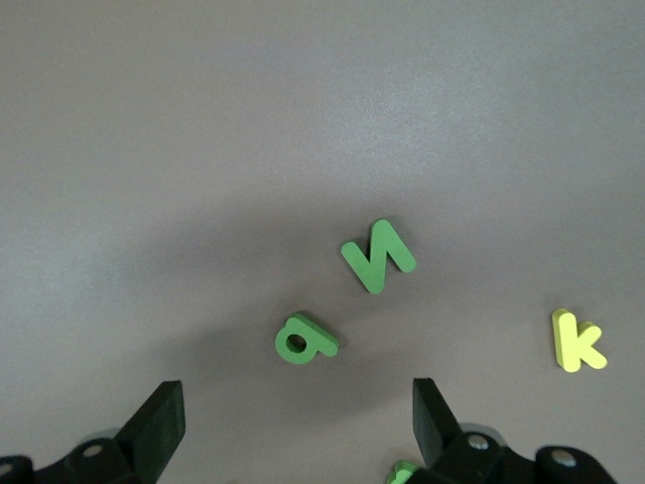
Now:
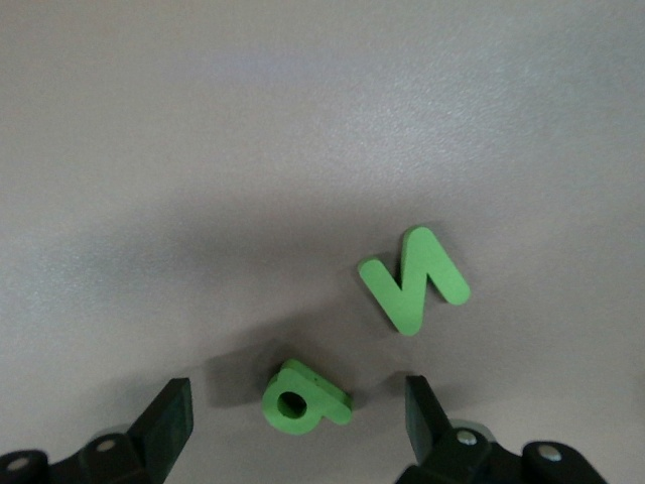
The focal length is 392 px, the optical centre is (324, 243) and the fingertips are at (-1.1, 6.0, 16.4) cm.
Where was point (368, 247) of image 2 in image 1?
[347, 234]
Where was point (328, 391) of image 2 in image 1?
[321, 333]
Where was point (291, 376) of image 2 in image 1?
[295, 323]
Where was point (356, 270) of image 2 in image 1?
[339, 250]
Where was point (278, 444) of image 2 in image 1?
[287, 372]
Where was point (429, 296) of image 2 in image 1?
[389, 267]
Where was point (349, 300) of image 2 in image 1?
[334, 271]
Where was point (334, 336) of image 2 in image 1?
[324, 295]
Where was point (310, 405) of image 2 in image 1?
[309, 343]
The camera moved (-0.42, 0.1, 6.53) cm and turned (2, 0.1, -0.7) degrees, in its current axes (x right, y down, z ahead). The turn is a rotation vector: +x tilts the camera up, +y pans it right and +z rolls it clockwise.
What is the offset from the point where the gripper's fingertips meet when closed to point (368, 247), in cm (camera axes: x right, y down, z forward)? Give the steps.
Same point in image 1: (347, 234)
Lens distortion: small
Corrected for the turn = (347, 234) rotated by (-2, -0.1, 0.7) degrees = (346, 248)
Disparity in x = 346 - 368 = -22 px
Pixels from centre = 346 - 324 = 22 px
Depth = (focal length * move right - pixels from centre * move ahead) / disparity = (392 * (-0.42) - 22 * 6.53) / (-22) = (-164.64 - 143.66) / (-22) = -308.3 / (-22) = 14.0 cm
Right of the camera = (x - centre x) * depth / focal length = (368 - 324) * 14.0 / 392 = 1.6 cm
Down from the camera = (y - centre y) * depth / focal length = (247 - 243) * 14.0 / 392 = 0.1 cm
Offset = (right, down, depth) - fingertips = (1.6, 0.1, 14.0) - (-1.1, 6.0, 16.4) = (2.7, -5.9, -2.4) cm
Between the fingers? no
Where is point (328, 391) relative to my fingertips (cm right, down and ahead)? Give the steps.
Same point in image 1: (321, 333)
Lens distortion: small
Corrected for the turn = (321, 333) rotated by (-2, -0.1, 0.7) degrees = (319, 347)
Disparity in y = 347 - 391 = -44 px
Pixels from centre = 347 - 243 = 104 px
Depth = (focal length * move down - pixels from centre * move ahead) / disparity = (392 * 0.1 - 104 * 6.53) / (-44) = (39.2 - 679.12) / (-44) = -639.92 / (-44) = 14.5 cm
Right of the camera = (x - centre x) * depth / focal length = (328 - 324) * 14.5 / 392 = 0.1 cm
Down from the camera = (y - centre y) * depth / focal length = (391 - 243) * 14.5 / 392 = 5.5 cm
Offset = (right, down, depth) - fingertips = (0.1, 5.5, 14.5) - (-1.1, 6.0, 16.4) = (1.2, -0.5, -1.9) cm
Between the fingers? yes
